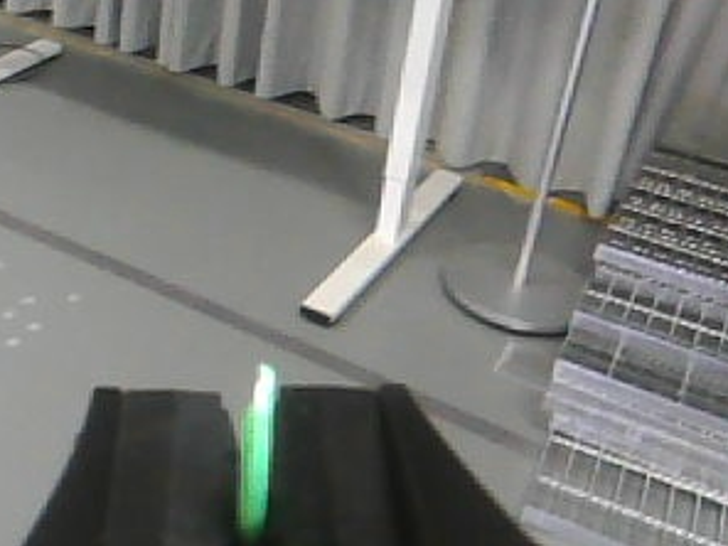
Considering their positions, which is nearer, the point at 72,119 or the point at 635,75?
the point at 635,75

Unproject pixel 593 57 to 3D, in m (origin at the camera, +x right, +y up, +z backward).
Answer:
(0.450, 0.425, -2.415)

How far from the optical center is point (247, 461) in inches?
4.16

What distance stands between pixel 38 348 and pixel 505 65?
3.808ft

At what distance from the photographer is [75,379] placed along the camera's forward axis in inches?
71.04

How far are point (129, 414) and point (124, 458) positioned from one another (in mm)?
14

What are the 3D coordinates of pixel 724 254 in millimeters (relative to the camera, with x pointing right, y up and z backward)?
(578, 34, -2047)

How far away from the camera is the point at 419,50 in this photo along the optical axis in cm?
206.0

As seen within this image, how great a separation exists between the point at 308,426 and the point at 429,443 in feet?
0.035

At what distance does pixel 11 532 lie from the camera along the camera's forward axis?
1.530m

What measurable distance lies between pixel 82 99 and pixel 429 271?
3.016 ft

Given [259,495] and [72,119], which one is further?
[72,119]

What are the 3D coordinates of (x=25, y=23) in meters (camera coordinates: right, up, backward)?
(-0.840, 0.619, -2.919)

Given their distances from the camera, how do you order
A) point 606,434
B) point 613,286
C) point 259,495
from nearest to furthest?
point 259,495 < point 606,434 < point 613,286

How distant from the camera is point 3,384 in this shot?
1.768m

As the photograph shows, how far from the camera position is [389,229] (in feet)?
7.299

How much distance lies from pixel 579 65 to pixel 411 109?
0.296m

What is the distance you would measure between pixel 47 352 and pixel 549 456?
76.6 cm

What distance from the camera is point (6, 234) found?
211.4cm

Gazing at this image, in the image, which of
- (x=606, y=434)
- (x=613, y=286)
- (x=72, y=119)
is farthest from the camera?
(x=72, y=119)

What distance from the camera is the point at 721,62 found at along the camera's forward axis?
2.446 meters

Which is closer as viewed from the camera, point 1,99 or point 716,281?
point 716,281

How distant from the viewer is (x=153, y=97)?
8.883ft
